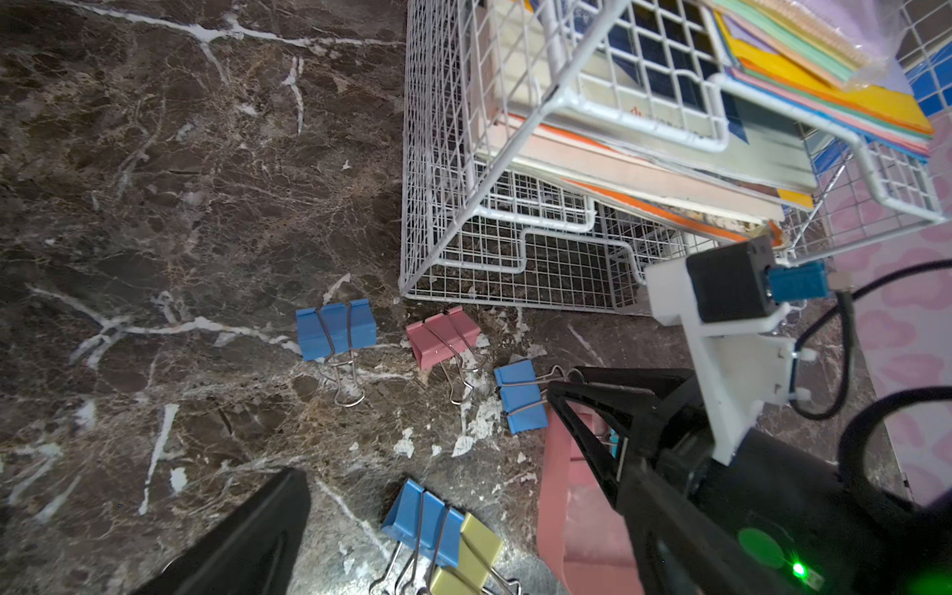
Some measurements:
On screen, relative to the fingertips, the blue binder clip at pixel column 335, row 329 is higher.
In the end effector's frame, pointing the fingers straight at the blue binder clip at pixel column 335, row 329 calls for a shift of 3.4 inches left and 1.2 inches down.
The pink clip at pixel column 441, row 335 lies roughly 6.2 inches from the fingertips.
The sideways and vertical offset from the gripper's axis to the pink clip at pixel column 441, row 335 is 0.7 inches left and 1.9 inches down.
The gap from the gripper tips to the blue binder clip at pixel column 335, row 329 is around 6.2 inches.
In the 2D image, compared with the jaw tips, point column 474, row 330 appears higher.
